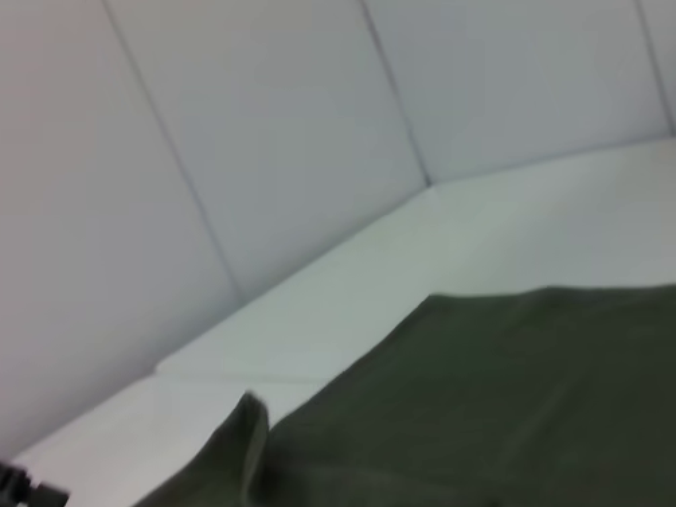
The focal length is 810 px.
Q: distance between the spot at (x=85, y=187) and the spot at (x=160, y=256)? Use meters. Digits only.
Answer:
0.124
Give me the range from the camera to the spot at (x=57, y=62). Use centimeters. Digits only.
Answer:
95.7
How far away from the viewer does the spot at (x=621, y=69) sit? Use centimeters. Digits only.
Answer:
102.1
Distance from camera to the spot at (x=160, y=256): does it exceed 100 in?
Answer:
no
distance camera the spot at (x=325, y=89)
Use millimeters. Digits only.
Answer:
1213
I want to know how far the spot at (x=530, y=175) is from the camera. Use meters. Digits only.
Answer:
1.147
